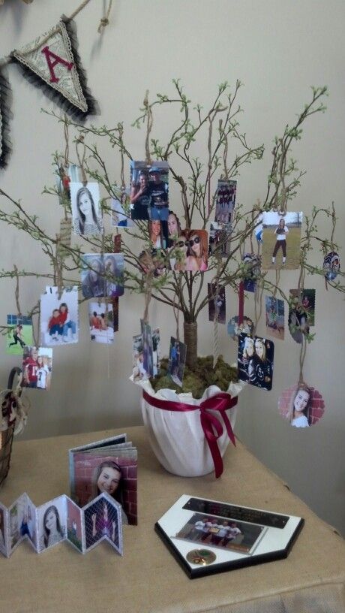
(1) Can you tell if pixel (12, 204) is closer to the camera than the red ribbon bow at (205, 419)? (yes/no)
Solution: no
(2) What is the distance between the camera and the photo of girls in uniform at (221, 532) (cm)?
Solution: about 146.0 cm
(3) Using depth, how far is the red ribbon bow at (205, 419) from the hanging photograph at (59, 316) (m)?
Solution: about 0.352 m
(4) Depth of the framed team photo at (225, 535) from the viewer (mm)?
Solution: about 1454 mm
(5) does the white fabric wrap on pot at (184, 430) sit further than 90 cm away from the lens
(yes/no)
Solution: yes
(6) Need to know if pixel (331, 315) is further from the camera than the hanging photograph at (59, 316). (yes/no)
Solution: yes
